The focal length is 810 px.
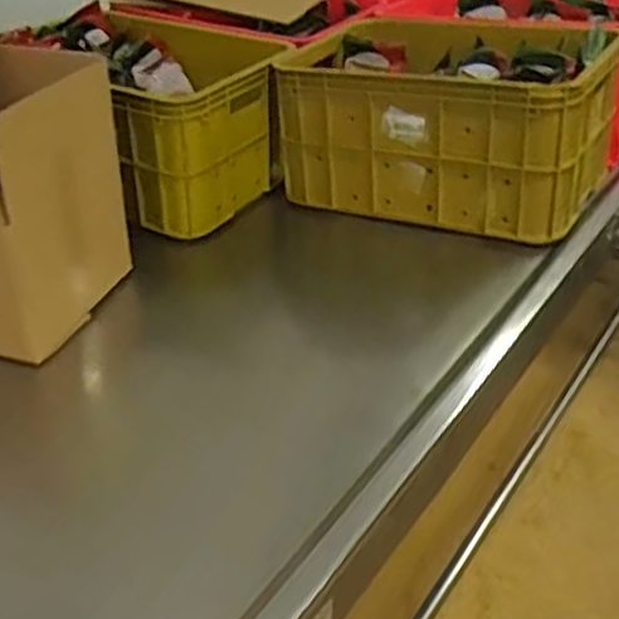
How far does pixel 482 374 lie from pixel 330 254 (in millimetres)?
491

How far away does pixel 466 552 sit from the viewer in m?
1.54

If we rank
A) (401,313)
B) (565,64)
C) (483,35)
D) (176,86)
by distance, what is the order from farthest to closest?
1. (176,86)
2. (483,35)
3. (401,313)
4. (565,64)

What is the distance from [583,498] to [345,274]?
906 millimetres

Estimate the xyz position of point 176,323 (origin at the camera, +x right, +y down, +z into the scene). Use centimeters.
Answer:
(-21.6, 2.4, 131.6)

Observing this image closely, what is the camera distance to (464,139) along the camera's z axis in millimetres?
1265

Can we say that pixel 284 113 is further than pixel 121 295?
Yes

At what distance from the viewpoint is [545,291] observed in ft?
3.84

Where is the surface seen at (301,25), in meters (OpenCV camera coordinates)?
(-0.018, -0.595, 1.728)

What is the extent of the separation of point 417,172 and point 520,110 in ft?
0.66

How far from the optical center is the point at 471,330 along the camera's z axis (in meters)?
1.11

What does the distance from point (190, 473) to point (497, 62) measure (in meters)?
0.87

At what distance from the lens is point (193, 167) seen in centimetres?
132.9

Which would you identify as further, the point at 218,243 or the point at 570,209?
the point at 218,243

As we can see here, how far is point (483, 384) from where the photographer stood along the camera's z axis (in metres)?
1.00

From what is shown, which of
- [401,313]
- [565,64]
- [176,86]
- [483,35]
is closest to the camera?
[565,64]

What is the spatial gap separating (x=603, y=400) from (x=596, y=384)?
0.08 meters

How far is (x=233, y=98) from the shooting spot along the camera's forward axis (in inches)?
53.70

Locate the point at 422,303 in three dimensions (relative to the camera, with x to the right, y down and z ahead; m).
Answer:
(0.185, -0.009, 1.351)

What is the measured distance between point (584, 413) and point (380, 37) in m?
1.19

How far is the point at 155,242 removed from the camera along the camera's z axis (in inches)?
54.43

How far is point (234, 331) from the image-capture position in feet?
4.45

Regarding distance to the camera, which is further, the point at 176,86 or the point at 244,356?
the point at 176,86
